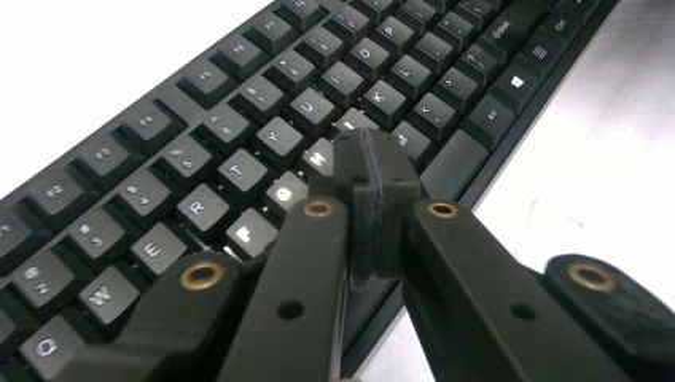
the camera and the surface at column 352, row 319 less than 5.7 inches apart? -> Yep.
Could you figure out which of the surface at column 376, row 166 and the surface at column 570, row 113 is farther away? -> surface at column 570, row 113
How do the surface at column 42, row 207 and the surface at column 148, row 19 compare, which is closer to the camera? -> surface at column 42, row 207
